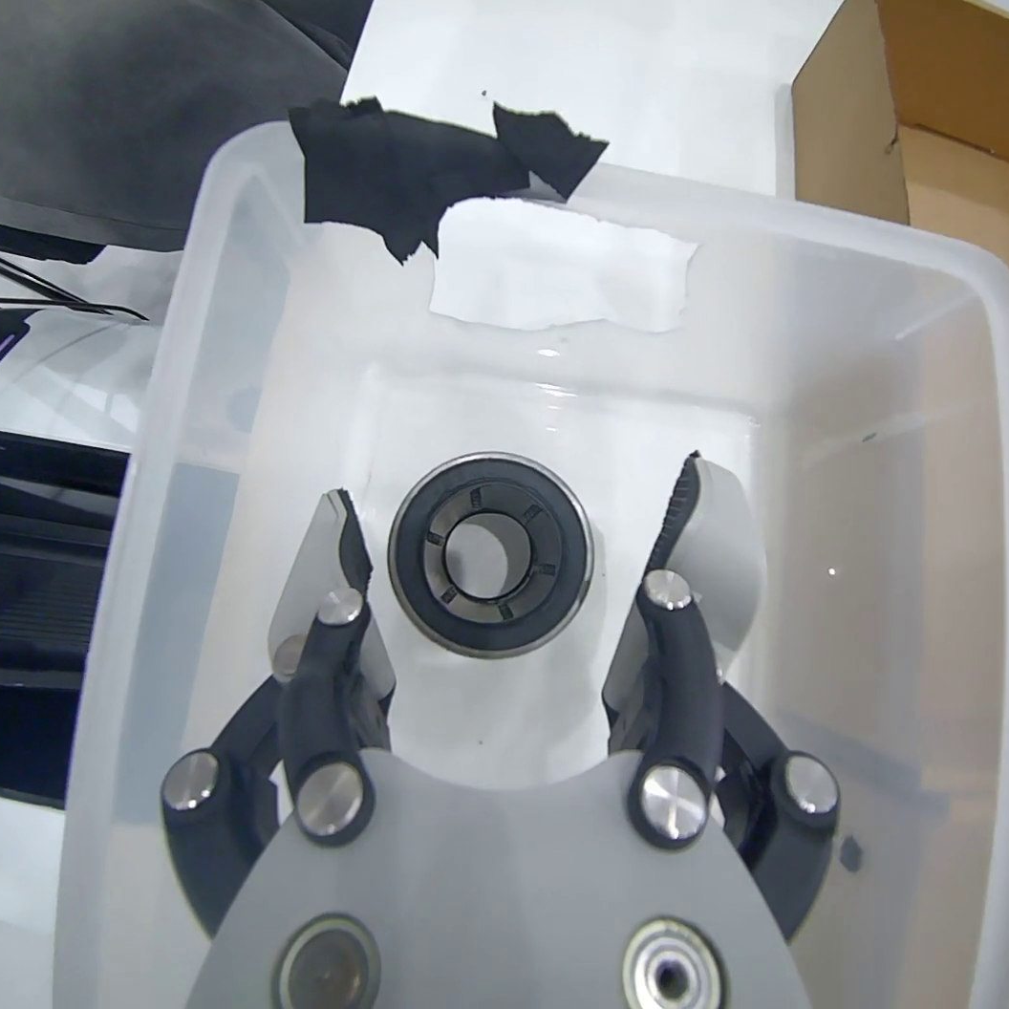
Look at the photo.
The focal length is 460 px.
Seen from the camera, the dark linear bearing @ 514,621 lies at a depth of 112 millimetres.
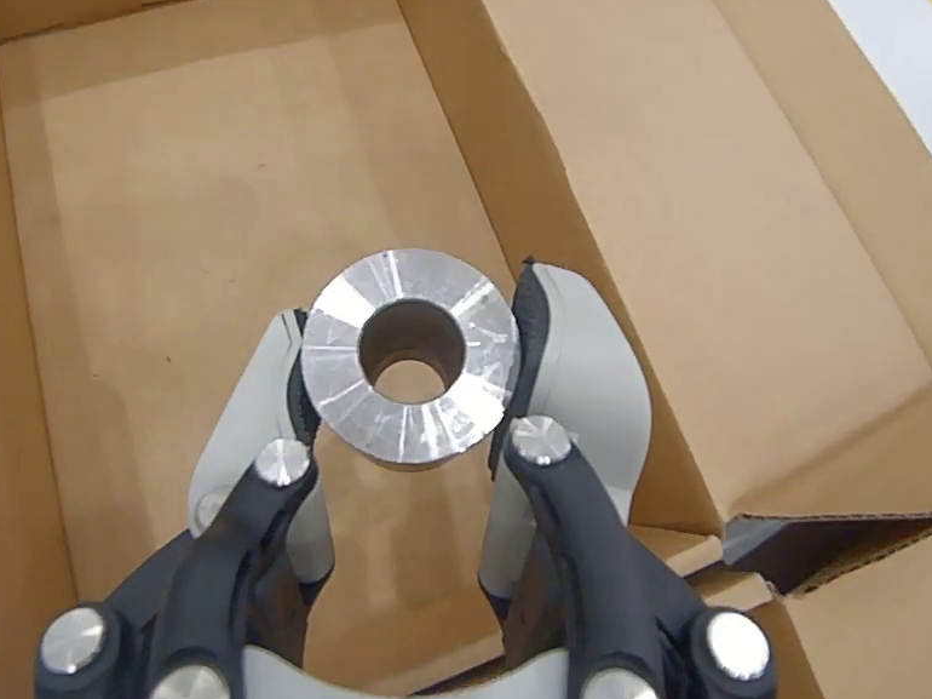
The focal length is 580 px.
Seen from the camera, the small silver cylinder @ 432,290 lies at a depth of 113 millimetres.
